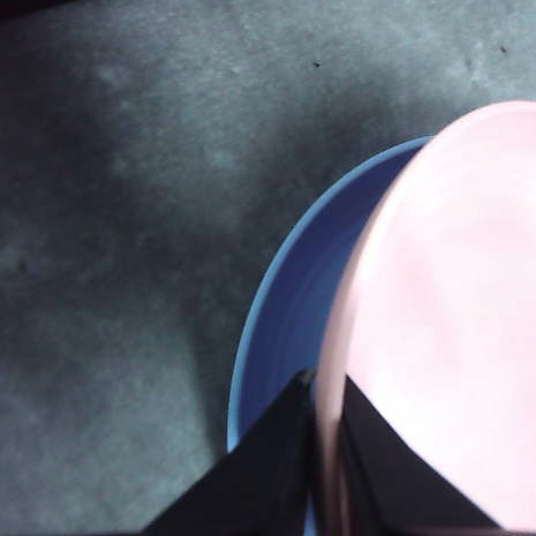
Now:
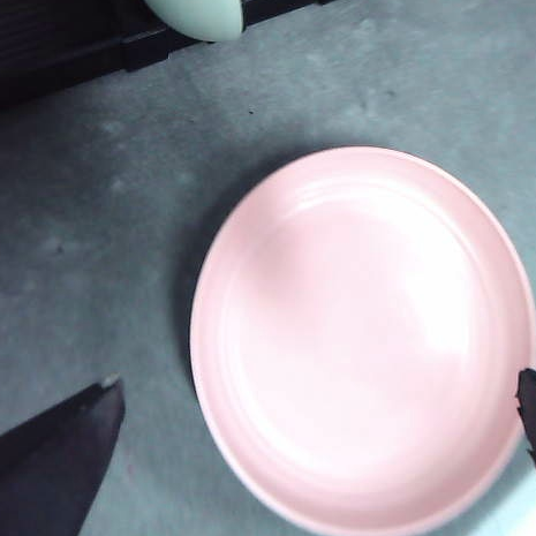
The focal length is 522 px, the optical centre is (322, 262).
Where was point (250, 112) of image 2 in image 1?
[316, 64]
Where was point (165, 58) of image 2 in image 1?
out of view
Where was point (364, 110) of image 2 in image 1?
[469, 70]
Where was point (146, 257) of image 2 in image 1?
[160, 281]
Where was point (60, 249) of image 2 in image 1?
[23, 268]
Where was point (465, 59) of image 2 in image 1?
out of view
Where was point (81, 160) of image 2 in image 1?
[60, 125]
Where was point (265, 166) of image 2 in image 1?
[336, 146]
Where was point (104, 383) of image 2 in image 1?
on the gripper
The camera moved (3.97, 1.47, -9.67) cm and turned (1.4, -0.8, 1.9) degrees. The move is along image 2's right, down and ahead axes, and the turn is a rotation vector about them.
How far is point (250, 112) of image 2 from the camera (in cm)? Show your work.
Match in image 1: (316, 64)
Lens distortion: small
Without the rotation = (316, 64) rotated by (-1.4, 0.8, -1.9) degrees = (317, 79)
Parallax in x = 317 - 250 = 67 px
Pixels from centre = 317 - 322 = -5 px
Depth = (focal length × move right - pixels from centre × move ahead) / parallax = (522 × 3.97 - (-5) × (-9.67)) / 67 = (2072.34 - 48.35) / 67 = 2023.99 / 67 = 30.2 cm
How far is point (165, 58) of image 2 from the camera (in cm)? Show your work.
Match in image 1: out of view, so can't triangulate
Estimated depth ≈ 29.0 cm
